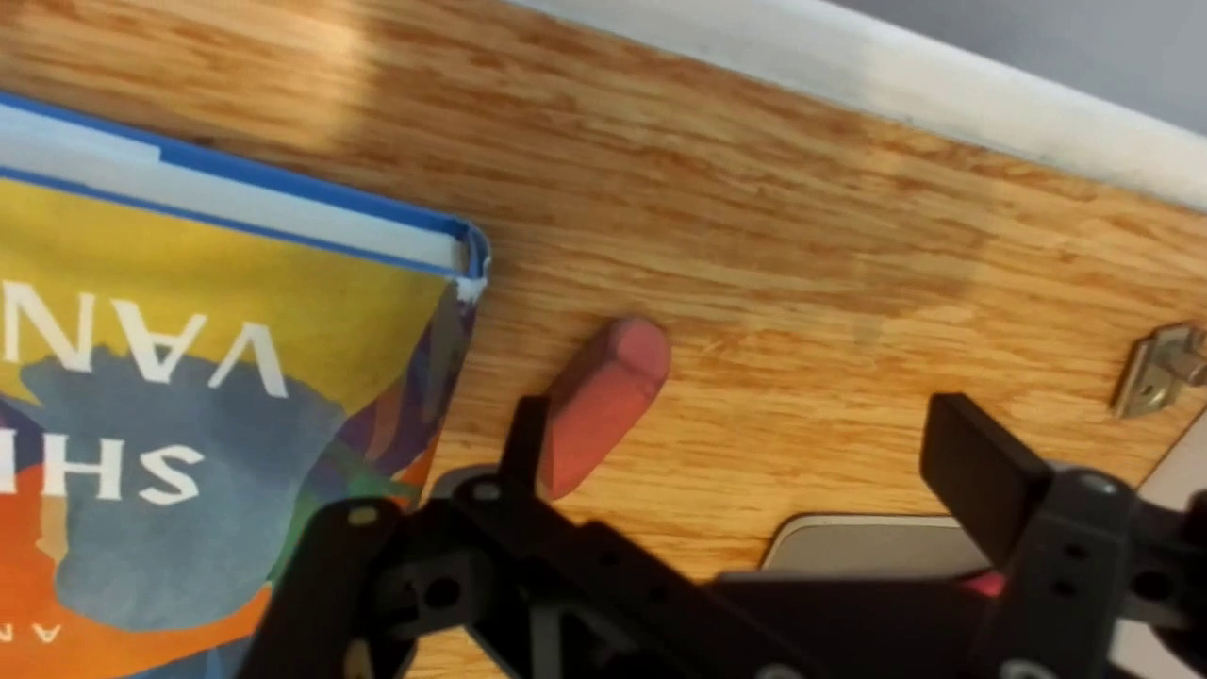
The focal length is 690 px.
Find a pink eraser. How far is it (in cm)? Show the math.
Position in the image: (608, 406)
Edges: (559, 374), (625, 435)
Size in the image = √((625 − 559)² + (435 − 374)²) = 90 px
Physical size ≈ 2.3 cm
Depth = focal length × physical size ÷ size in the image = 690 × 2.3 ÷ 90 = 17.6 cm
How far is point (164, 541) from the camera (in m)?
0.139
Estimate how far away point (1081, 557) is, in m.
0.090
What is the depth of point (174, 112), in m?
0.130
